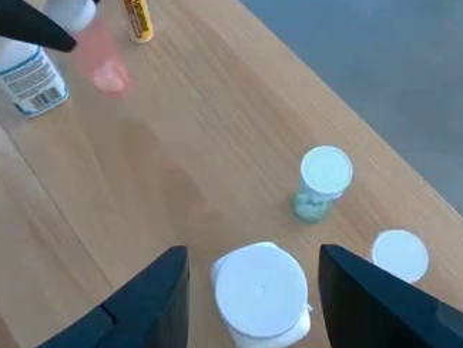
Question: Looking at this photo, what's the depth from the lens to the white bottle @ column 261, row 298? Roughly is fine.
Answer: Its depth is about 19 centimeters.

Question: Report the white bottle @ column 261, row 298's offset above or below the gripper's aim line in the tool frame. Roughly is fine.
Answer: It's 6 centimeters down.

